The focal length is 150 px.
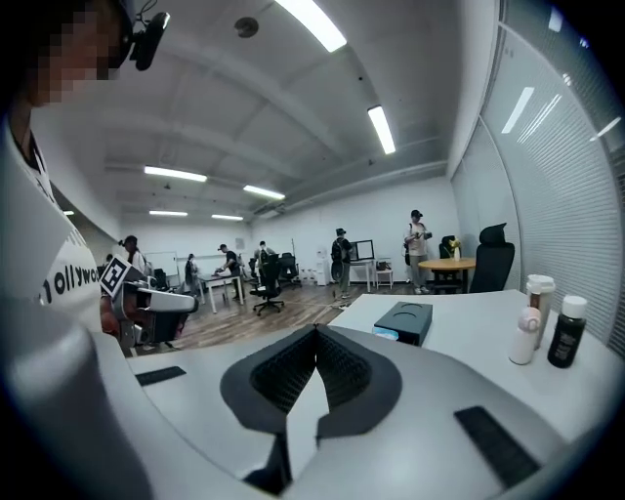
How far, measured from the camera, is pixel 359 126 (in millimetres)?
2658

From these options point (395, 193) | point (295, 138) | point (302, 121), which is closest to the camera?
point (302, 121)

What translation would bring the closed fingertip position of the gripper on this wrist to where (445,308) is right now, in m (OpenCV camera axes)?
(0.630, 0.222, 0.439)

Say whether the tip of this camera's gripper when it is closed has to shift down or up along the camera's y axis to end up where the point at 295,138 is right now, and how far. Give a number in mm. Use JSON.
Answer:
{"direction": "up", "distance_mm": 2629}

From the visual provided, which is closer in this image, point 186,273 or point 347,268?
point 347,268

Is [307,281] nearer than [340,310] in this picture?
No

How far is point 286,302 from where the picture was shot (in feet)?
10.57

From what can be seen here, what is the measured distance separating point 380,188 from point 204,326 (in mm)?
5012

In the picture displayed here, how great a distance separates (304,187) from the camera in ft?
13.41

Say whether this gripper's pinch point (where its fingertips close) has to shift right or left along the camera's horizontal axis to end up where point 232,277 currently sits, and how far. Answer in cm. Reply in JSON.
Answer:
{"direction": "left", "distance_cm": 190.1}

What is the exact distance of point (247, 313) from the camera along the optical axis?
2.64m

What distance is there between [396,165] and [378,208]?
4.116 feet

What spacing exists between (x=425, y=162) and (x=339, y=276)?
11.571 feet

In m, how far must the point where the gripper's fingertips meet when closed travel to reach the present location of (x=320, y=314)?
2.49

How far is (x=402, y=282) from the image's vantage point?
3.36 metres

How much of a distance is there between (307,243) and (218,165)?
354.4 cm

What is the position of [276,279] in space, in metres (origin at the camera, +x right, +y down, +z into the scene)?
(-0.750, 0.563, 2.783)

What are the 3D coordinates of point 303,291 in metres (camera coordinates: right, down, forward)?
(-0.344, 1.135, 4.016)

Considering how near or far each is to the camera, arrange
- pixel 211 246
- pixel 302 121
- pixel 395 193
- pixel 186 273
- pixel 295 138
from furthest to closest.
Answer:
pixel 211 246, pixel 186 273, pixel 395 193, pixel 295 138, pixel 302 121

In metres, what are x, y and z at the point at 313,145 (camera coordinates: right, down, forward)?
(-0.040, -2.599, 3.180)

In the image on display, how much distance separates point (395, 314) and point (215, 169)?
15.339ft

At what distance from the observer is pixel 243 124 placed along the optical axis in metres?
2.22

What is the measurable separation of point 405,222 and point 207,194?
19.801ft

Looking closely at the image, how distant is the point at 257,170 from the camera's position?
3715 mm

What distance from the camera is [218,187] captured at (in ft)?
12.96

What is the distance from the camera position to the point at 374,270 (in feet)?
12.03

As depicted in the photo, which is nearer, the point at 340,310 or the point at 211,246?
the point at 340,310
